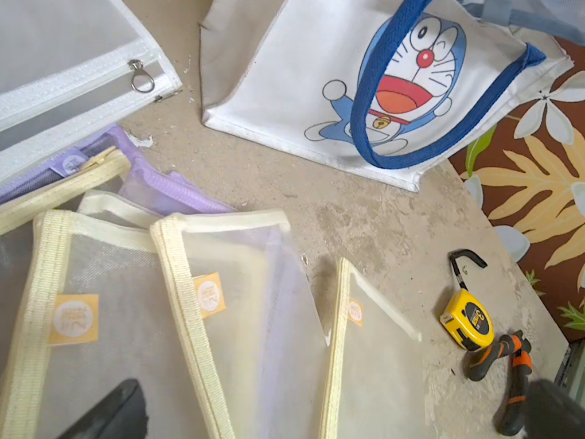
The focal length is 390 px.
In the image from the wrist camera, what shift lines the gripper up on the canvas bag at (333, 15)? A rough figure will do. Left by 0 centimeters; up by 6 centimeters.
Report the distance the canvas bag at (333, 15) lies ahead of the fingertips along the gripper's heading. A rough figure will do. Roughly 27 centimeters.
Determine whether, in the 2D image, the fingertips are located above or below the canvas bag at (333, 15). Below.
